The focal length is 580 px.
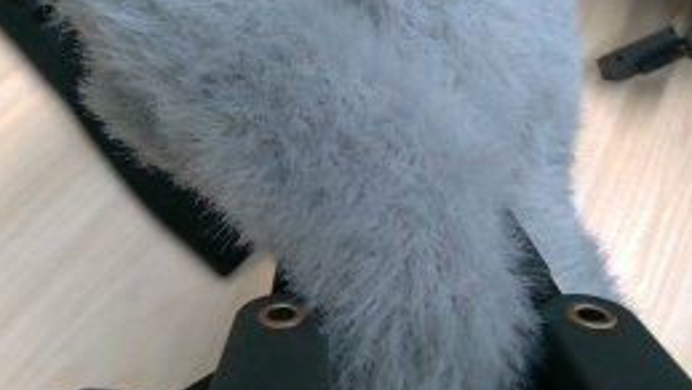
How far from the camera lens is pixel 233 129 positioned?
3.09 inches

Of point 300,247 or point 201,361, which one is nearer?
point 300,247

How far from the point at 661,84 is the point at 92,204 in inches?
12.29

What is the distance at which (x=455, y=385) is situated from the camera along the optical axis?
72mm

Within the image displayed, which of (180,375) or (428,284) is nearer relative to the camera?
(428,284)

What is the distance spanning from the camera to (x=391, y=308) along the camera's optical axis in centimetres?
7.4

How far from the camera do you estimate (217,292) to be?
240 mm

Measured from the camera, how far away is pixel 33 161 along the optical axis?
247mm

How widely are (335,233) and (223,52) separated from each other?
0.029 metres

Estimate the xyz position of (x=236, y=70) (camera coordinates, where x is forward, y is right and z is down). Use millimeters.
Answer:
(78, -15, -17)

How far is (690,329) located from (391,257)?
0.851ft

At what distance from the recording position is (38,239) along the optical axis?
0.770 feet

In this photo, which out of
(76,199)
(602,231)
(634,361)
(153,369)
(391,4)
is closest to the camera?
(634,361)

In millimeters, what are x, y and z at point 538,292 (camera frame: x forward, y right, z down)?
(83, 28, 14)

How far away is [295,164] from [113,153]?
196 millimetres

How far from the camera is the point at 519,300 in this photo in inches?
3.08

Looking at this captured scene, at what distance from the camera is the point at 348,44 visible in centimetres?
8.2

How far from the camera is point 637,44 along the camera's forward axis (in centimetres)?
30.2

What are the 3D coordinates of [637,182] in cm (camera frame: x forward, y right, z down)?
(30.3, 15.3, -0.6)

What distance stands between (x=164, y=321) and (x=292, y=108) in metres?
0.178

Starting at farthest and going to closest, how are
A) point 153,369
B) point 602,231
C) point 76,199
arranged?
point 602,231
point 76,199
point 153,369

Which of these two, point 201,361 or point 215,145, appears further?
point 201,361

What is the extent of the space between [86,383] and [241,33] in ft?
0.611
